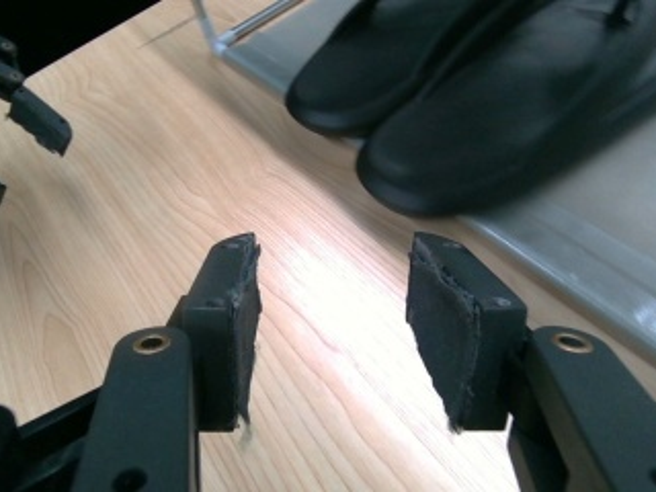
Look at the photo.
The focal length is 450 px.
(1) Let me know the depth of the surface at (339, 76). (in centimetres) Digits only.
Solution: 31.2
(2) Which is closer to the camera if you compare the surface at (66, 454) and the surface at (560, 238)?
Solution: surface at (66, 454)
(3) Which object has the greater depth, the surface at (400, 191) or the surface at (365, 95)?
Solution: surface at (365, 95)
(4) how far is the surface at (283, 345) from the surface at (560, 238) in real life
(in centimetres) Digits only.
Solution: 16.2
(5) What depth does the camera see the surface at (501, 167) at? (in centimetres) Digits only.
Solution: 24.4
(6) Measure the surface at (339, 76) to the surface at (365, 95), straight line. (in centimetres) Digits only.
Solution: 3.0
